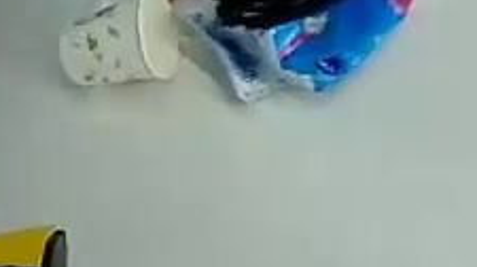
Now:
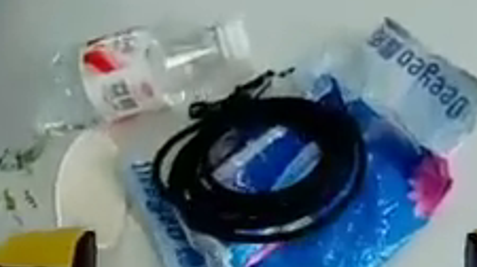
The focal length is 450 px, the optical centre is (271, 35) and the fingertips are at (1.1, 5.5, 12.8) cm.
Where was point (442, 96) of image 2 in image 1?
out of view
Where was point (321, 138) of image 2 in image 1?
out of view
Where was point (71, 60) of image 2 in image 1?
out of view
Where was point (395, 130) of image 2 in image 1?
out of view
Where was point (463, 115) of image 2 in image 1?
out of view
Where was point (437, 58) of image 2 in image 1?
out of view
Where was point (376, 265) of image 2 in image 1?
[374, 44]
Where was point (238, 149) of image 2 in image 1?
out of view
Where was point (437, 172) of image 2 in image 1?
out of view
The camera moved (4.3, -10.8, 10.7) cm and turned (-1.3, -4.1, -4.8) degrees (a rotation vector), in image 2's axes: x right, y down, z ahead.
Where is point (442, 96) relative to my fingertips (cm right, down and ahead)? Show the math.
Match in image 1: out of view, so can't triangulate
Depth by eye ≈ 25.9 cm
Right of the camera ≈ 10.4 cm
Down from the camera ≈ 3.8 cm
Offset = (right, down, depth) − fingertips = (10.4, 3.8, 25.9) − (1.1, 5.5, 12.8) = (9.3, -1.7, 13.1) cm
Is that point where the fingertips would close? no
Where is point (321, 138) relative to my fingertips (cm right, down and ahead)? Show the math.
Match in image 1: out of view, so can't triangulate
Depth by eye ≈ 24.3 cm
Right of the camera = (x − centre x) × depth / focal length = (321 − 271) × 24.3 / 450 = 2.7 cm
Down from the camera = (y − centre y) × depth / focal length = (138 − 35) × 24.3 / 450 = 5.6 cm
Offset = (right, down, depth) − fingertips = (2.7, 5.6, 24.3) − (1.1, 5.5, 12.8) = (1.6, 0.1, 11.5) cm
Is that point where the fingertips would close? no
